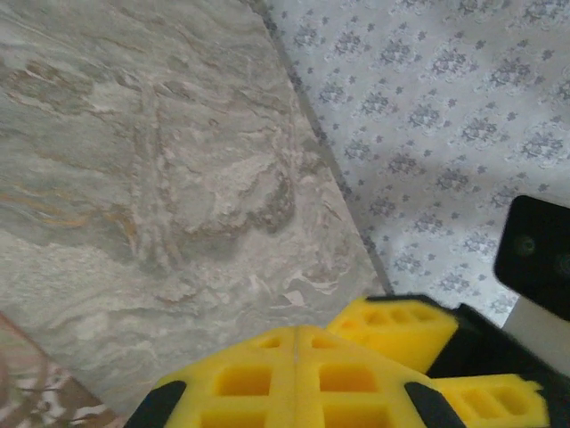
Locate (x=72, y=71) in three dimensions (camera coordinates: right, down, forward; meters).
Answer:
(-0.191, -0.125, 0.304)

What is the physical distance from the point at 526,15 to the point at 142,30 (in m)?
0.503

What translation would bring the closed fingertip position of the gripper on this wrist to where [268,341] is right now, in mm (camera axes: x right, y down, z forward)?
(-6, -6, -12)

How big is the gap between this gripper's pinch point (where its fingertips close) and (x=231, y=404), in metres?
0.037

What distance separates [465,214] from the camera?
582 mm

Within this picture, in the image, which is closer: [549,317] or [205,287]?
[549,317]

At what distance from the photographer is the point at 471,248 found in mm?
590

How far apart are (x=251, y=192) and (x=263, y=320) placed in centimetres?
15.3

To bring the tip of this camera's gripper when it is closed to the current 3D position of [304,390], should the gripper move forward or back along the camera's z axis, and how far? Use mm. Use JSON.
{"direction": "back", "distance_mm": 33}

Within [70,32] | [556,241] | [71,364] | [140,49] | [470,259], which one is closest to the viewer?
[556,241]

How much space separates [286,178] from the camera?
501 mm

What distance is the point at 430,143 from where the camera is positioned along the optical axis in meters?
0.584

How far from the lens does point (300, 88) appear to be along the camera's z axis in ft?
2.156

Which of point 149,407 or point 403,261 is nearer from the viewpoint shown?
point 149,407

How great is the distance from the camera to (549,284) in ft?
0.441

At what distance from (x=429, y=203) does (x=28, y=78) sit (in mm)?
569

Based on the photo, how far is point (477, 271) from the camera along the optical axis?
1.949 ft

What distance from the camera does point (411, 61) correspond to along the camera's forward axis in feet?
1.861

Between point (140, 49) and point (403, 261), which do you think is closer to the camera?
point (140, 49)

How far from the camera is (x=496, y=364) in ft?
0.457

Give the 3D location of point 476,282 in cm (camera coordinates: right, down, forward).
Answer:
(32.3, 11.7, 59.9)

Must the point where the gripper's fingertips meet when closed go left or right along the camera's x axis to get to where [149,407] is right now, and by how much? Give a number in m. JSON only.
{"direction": "left", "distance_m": 0.024}

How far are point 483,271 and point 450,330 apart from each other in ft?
1.724

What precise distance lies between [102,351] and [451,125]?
1.833ft

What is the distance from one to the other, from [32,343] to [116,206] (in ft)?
0.517

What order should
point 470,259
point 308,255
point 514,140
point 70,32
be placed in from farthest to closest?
point 470,259, point 514,140, point 308,255, point 70,32

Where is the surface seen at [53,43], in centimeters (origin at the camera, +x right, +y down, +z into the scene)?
(-20.4, -14.8, 29.9)
